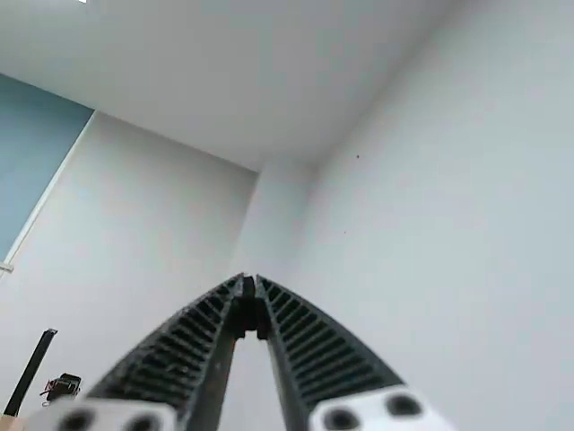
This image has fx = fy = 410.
Q1. I'd like to know which is nearer the camera: the spot at (77, 213) or the spot at (200, 62). Answer in a sentence.
A1. The spot at (77, 213) and the spot at (200, 62) differ in depth, and the closer of them is the spot at (200, 62).

Q2. Between the spot at (552, 371) and the spot at (418, 51), what's closest to the camera? Answer in a sentence.
A2. In the comparison between the spot at (552, 371) and the spot at (418, 51), the closer to the camera is the spot at (552, 371).

Q3. Work out how far the spot at (152, 59) is from the camera's viewpoint. (Unit: metres) Answer in a sentence.
A3. The distance from the camera to the spot at (152, 59) is 1.46 m.

Q4. Tell me how far it is between the spot at (77, 213) and the spot at (552, 371). (Unit: metres) Answer in a sentence.
A4. A straight line from the spot at (77, 213) to the spot at (552, 371) would be 1.77 m long.

Q5. From the camera's point of view, is the spot at (158, 180) or the spot at (382, 117) farther away? Answer in a sentence.
A5. Depth comparison of the spot at (382, 117) and the spot at (158, 180): the farther is the spot at (158, 180).

Q6. how far between the spot at (382, 117) and the spot at (152, 59)
(Unit: metres) Answer in a sentence.
A6. The direct distance between the spot at (382, 117) and the spot at (152, 59) works out to 0.83 m.

Q7. Length of the straight line joining the spot at (200, 62) and the spot at (158, 180) in metres? Answer in a sentence.
A7. In the real scene, the spot at (200, 62) and the spot at (158, 180) are separated by 0.68 m, point to point.

